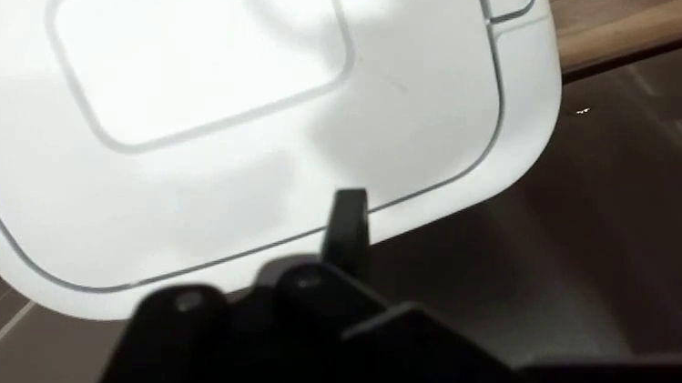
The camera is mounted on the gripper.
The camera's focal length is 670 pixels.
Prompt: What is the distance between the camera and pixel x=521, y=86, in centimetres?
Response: Approximately 39.2 cm.

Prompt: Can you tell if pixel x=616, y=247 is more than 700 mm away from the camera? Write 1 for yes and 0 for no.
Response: 0

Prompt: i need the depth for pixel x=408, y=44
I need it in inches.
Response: Approximately 15.4 in.

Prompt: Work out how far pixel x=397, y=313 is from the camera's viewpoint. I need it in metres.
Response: Approximately 0.098 m.

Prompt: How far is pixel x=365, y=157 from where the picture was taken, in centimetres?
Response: Approximately 41.0 cm.

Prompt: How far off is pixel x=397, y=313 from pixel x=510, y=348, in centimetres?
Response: Approximately 32.7 cm.

